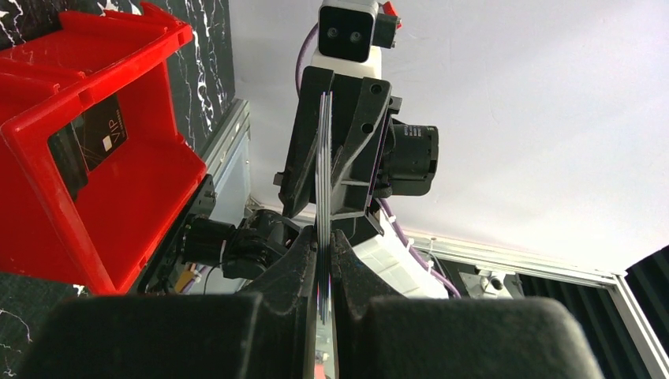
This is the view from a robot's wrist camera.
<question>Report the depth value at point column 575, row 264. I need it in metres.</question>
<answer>0.820 m</answer>
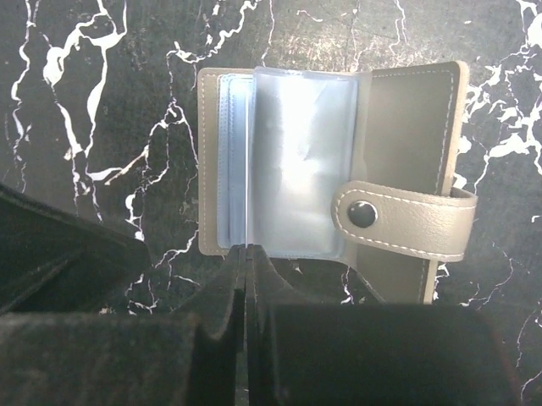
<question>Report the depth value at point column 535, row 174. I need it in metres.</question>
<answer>0.200 m</answer>
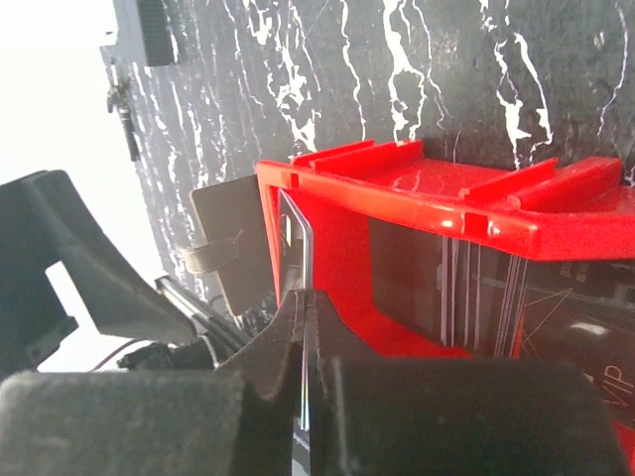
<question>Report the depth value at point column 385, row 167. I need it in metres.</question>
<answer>0.196 m</answer>
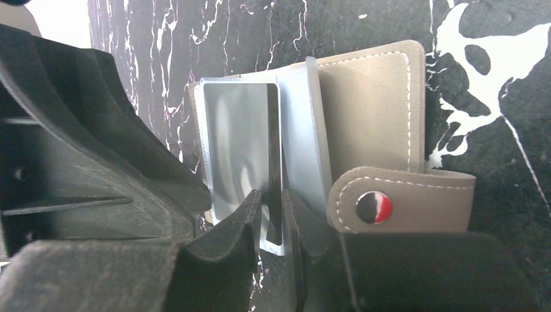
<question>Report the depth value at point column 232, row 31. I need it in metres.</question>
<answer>0.170 m</answer>
